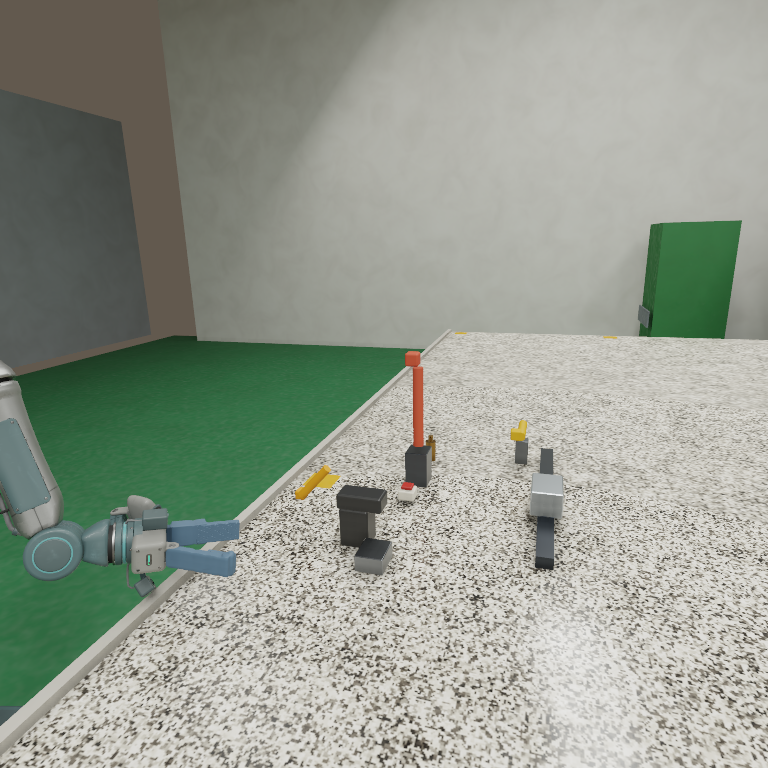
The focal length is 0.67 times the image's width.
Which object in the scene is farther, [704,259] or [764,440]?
[704,259]

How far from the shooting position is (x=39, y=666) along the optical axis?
180.5 centimetres

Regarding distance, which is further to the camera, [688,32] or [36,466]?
[688,32]

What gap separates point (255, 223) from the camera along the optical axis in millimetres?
7200

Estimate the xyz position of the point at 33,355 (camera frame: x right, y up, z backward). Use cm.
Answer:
(-445.9, 36.3, -666.2)

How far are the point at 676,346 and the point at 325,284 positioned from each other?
5190mm

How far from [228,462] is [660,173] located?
5.366m

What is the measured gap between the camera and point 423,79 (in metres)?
6.113

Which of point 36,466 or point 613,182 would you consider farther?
point 613,182

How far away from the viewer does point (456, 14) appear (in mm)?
5843

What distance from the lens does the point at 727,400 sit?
173.9 cm

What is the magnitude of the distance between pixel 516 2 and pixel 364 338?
416.8 centimetres

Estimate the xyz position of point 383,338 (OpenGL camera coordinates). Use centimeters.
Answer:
(-0.7, 61.5, -708.2)

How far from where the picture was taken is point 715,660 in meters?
0.680

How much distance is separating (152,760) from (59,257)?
7.831m

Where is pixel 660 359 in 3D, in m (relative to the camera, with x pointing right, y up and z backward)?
(1.233, 0.109, -2.335)

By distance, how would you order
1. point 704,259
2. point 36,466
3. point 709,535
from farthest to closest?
point 704,259, point 709,535, point 36,466

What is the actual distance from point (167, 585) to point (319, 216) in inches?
259.81

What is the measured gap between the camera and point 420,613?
77.9 centimetres

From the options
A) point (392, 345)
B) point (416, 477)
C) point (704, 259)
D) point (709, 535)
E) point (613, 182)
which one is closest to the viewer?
point (709, 535)

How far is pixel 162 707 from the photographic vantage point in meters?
0.630

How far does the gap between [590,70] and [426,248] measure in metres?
2.553

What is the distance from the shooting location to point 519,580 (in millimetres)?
849
